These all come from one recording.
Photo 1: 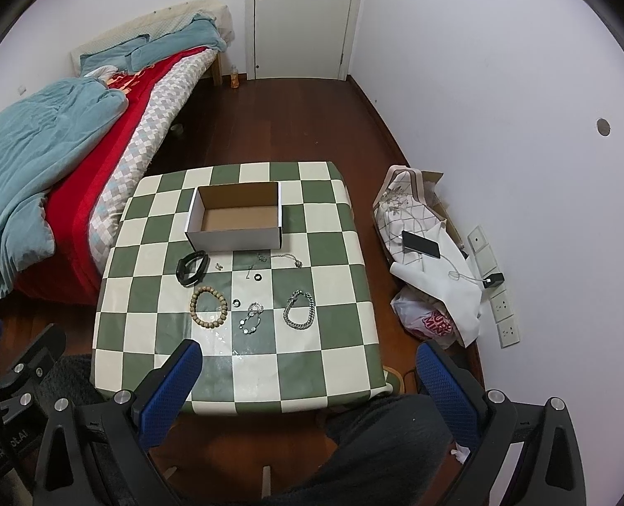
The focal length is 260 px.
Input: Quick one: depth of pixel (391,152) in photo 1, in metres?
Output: 1.497 metres
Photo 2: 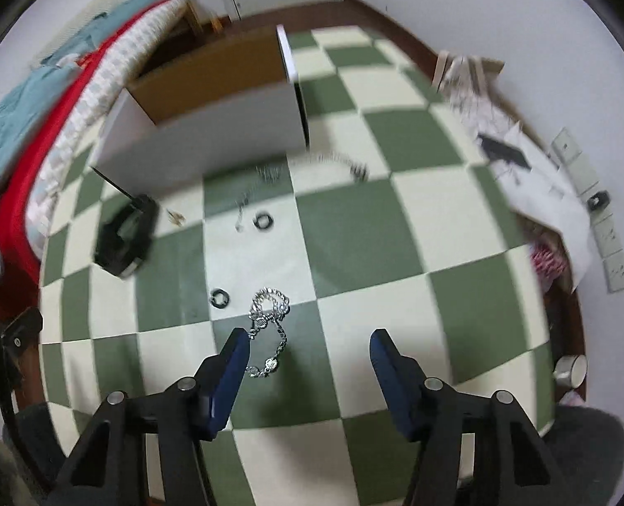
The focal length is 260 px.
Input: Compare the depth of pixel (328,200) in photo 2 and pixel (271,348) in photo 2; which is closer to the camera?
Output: Pixel (271,348) in photo 2
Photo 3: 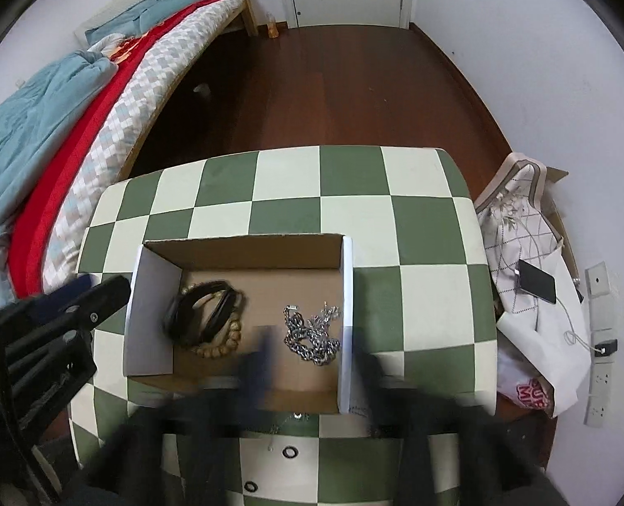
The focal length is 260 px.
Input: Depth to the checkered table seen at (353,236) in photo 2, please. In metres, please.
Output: 0.177 metres
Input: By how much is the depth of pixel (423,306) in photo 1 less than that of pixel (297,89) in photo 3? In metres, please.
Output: 0.240 metres
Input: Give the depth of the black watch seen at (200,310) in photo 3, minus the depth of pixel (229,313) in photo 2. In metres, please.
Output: 0.071 metres
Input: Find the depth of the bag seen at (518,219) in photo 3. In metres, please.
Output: 0.494 metres
